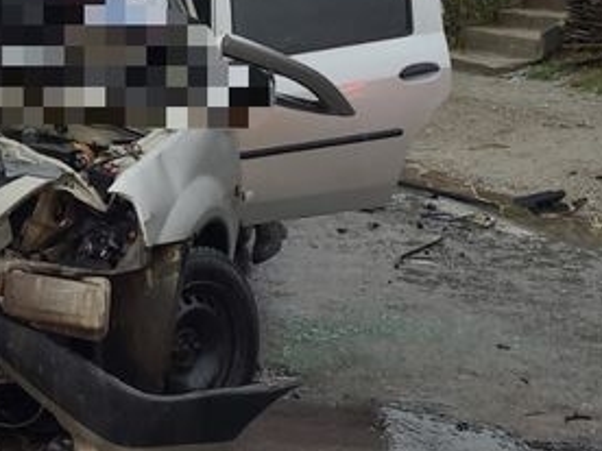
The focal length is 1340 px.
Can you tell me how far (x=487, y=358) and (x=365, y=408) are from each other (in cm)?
84

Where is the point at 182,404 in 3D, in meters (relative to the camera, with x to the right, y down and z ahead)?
(-0.33, 0.50, 3.79)

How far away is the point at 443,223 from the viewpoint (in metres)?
8.04

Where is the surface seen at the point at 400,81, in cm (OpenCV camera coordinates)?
(44, -65, 619)

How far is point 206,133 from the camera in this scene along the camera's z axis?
459 centimetres

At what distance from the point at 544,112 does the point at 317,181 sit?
517 centimetres

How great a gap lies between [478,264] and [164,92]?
3084 mm

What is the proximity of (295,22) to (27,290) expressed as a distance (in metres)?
2.75

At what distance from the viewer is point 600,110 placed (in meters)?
10.8

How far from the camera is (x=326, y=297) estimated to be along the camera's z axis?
6.41m

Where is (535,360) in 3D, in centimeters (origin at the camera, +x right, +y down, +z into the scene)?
(93, 54, 571)

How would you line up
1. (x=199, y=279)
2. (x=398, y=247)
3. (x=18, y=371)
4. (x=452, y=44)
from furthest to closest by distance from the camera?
(x=452, y=44) → (x=398, y=247) → (x=199, y=279) → (x=18, y=371)

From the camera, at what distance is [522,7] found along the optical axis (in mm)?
13416

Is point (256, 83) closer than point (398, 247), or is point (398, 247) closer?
point (256, 83)

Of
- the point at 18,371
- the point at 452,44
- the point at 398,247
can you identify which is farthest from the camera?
the point at 452,44

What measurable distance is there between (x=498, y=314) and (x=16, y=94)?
2.83 meters

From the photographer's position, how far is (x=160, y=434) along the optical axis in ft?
12.5

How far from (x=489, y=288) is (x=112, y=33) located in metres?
2.90

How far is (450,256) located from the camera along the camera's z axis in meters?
7.32

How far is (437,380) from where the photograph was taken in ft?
17.7

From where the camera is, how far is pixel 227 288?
4606 millimetres

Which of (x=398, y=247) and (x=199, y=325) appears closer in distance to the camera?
(x=199, y=325)

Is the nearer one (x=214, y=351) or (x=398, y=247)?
(x=214, y=351)
